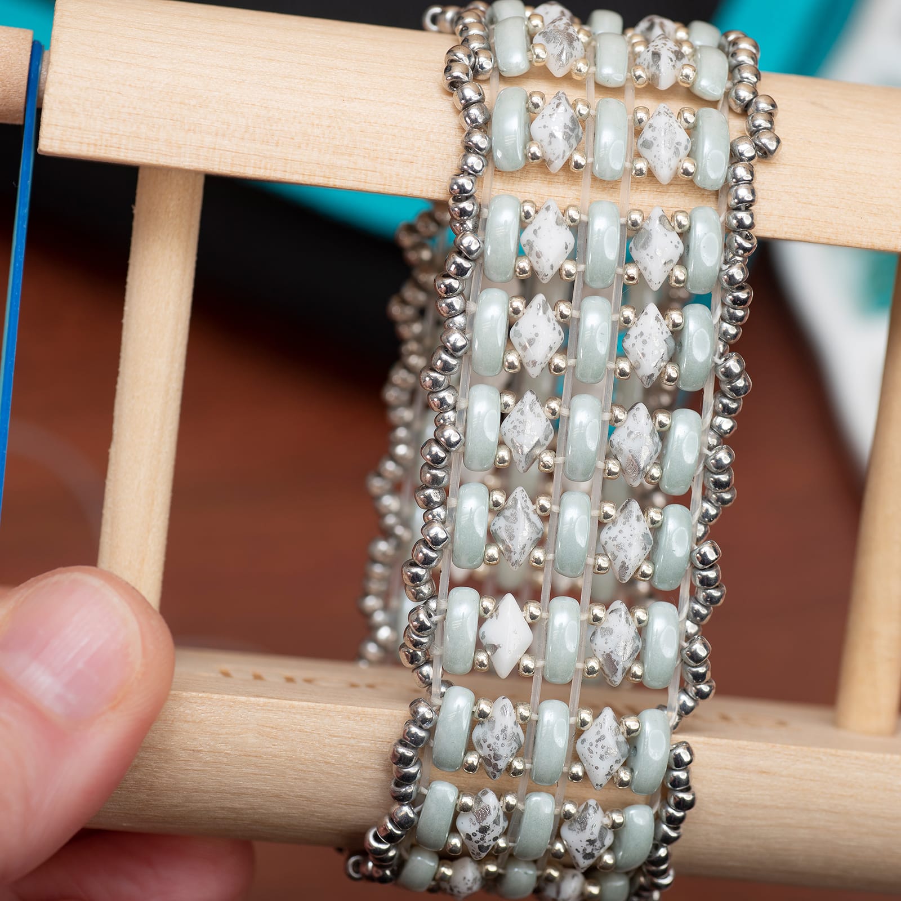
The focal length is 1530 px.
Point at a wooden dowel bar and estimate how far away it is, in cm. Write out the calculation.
Pixel: (148, 376)
Edge pixels: (130, 581), (170, 170)
Apparent size = sqrt((170 - 130)^2 + (581 - 170)^2) = 413 px
Real size ≈ 3.9 cm
Distance = focal length * real size / apparent size = 1530 * 3.9 / 413 = 14.4 cm
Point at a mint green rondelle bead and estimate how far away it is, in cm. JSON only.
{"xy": [460, 630], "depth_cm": 14.2}
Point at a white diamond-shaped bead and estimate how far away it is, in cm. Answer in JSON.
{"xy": [505, 635], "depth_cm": 14.3}
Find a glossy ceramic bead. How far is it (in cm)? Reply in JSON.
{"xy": [482, 428], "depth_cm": 14.0}
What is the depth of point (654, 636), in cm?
14.5
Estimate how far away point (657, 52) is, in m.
0.143
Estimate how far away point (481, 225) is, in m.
0.140
